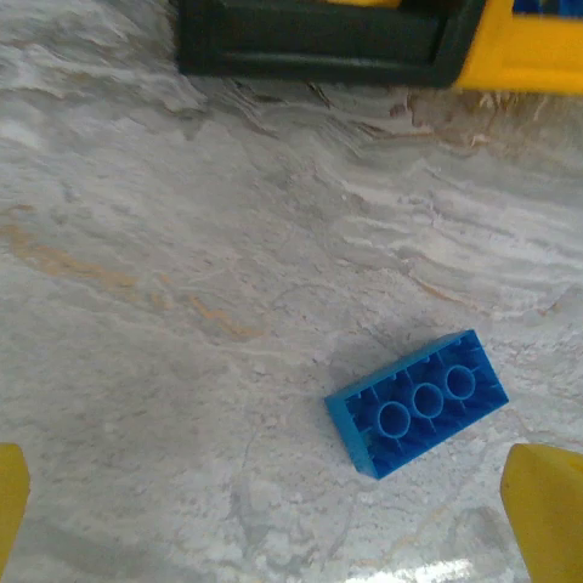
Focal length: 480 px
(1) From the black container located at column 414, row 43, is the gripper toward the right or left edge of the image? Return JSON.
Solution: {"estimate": "left"}
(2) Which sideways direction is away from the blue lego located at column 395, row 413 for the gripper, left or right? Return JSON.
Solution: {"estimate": "left"}
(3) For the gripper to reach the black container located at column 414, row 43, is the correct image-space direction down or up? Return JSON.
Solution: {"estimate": "up"}
